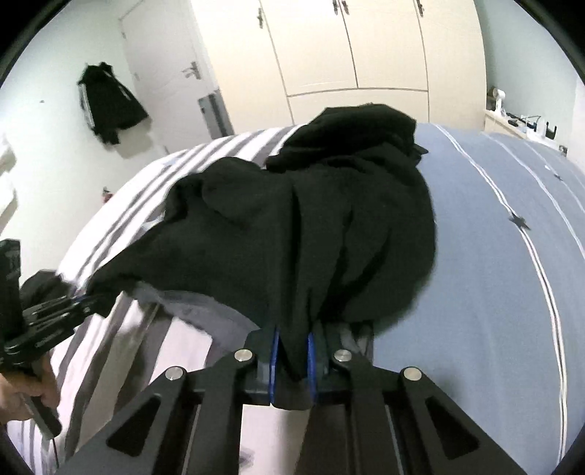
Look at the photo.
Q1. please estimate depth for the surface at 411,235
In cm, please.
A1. 17.0 cm

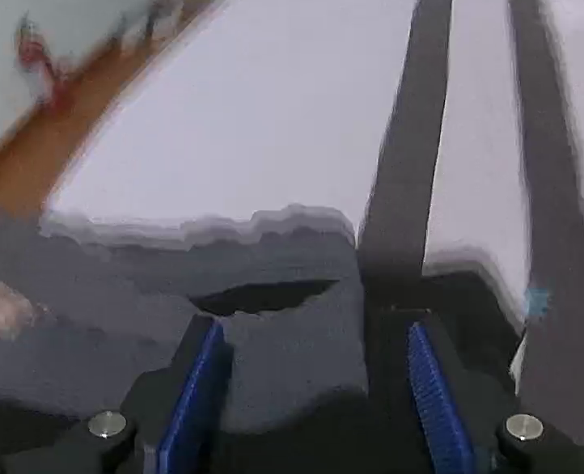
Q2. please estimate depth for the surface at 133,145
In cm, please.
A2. 41.6 cm

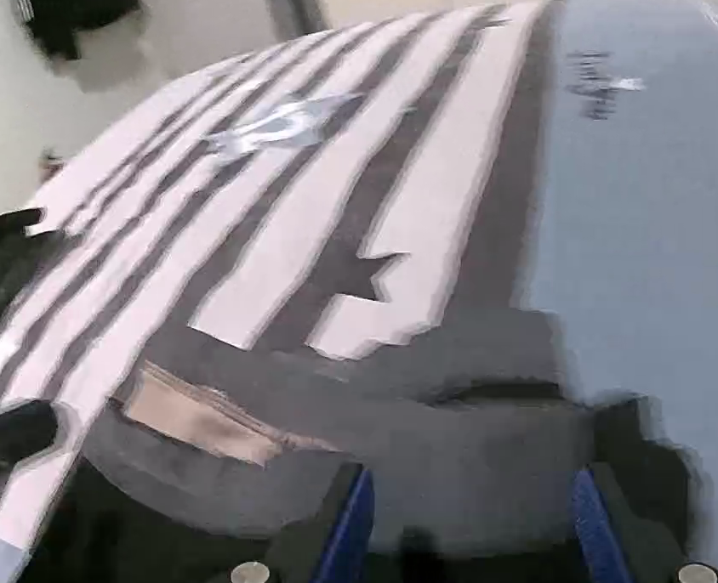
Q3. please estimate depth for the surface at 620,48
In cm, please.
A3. 47.3 cm

